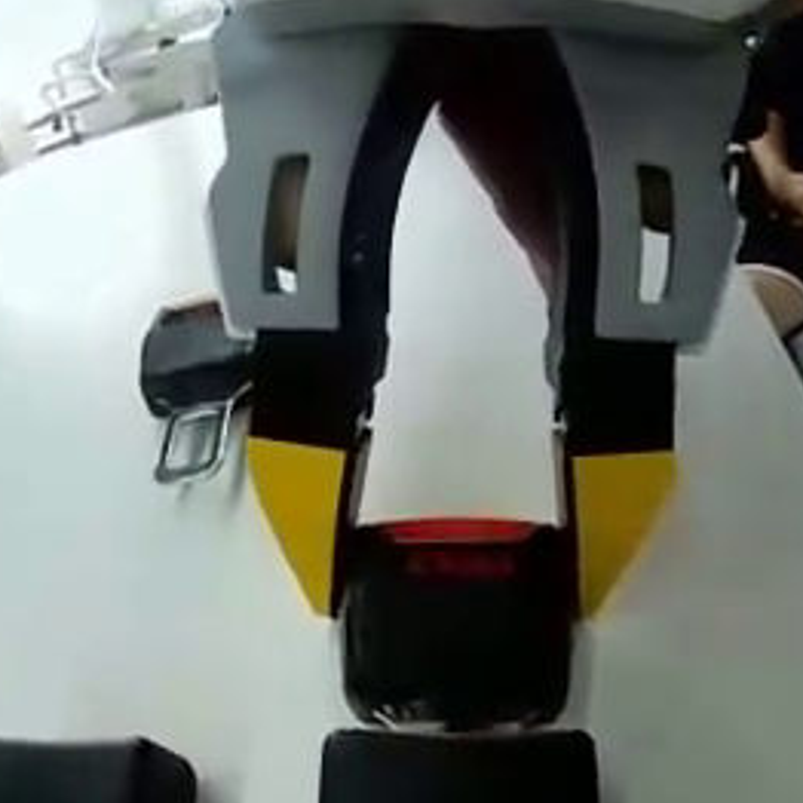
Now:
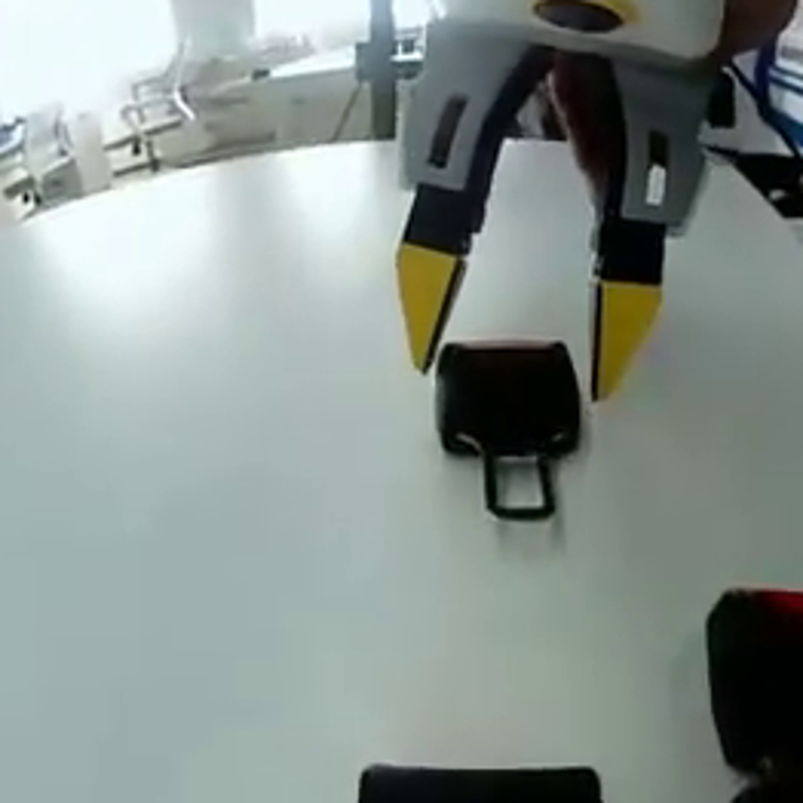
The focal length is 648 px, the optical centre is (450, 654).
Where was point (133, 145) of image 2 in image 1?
[54, 122]
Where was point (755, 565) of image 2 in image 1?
[464, 483]
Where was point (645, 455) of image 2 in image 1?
hidden
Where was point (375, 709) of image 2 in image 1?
[46, 667]
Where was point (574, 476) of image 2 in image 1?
hidden
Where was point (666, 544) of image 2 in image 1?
hidden
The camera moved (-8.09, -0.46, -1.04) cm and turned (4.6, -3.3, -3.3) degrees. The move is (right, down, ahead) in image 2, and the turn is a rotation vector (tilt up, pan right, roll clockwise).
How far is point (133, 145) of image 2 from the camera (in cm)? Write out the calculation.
Same point in image 1: (54, 122)
Lens distortion: too large to triangulate
Estimated depth ~ 245.2 cm
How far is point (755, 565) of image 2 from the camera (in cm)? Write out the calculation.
Same point in image 1: (464, 483)
Lens distortion: too large to triangulate
Estimated depth ~ 19.0 cm
